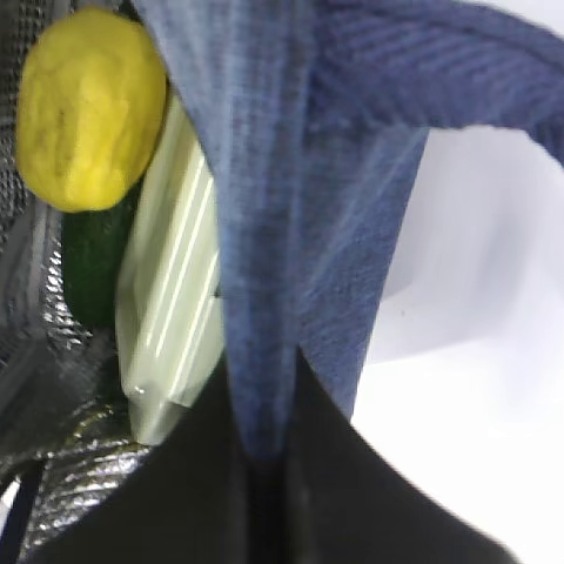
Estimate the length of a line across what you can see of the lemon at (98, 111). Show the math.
Actual size ≈ 4.3 cm
Edge pixels: (19, 100), (161, 121)
Apparent size = √((161 − 19)² + (121 − 100)²) = 144 px
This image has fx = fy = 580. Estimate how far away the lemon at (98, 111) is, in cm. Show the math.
Depth = focal length × actual size ÷ apparent size = 580 × 4.3 ÷ 144 = 17.3 cm
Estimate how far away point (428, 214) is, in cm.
21.3
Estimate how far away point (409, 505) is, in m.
0.066
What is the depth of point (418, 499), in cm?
6.8
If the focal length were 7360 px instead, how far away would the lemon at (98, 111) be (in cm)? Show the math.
Depth = focal length × actual size ÷ apparent size = 7360 × 4.3 ÷ 144 = 219.8 cm
